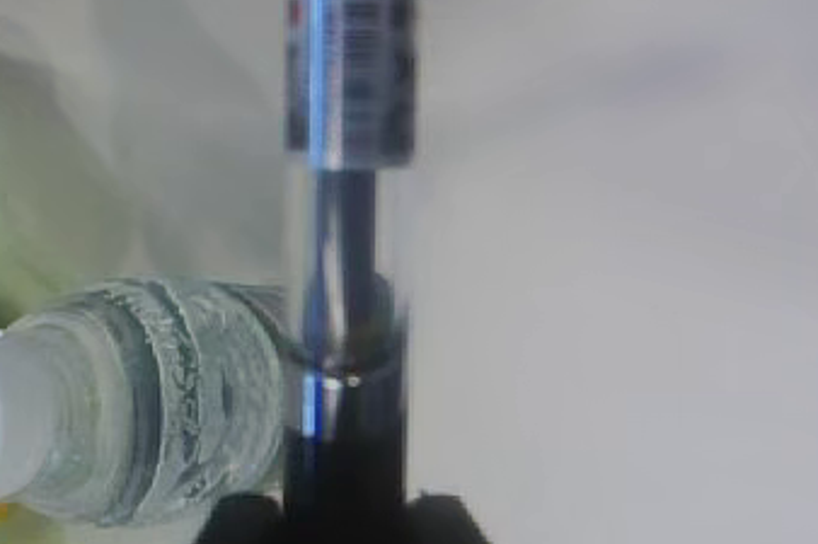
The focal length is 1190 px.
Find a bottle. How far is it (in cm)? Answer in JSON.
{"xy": [119, 407], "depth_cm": 24.7}
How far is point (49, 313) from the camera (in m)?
0.26
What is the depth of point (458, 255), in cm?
36.1
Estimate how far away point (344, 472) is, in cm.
10.2
